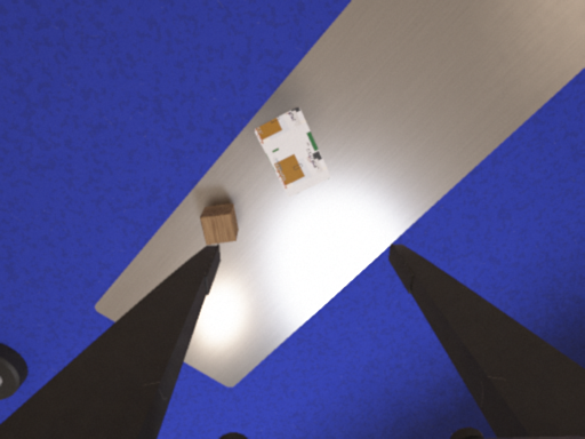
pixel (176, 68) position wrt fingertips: left: 113 millimeters, up: 81 millimeters and forward: 241 millimeters
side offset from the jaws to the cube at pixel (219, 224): left: 78 millimeters
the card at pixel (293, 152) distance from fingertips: 245 millimeters
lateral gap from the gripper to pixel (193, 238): left: 117 millimeters
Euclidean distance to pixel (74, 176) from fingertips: 337 millimeters
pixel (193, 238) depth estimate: 406 millimeters
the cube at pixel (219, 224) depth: 366 millimeters
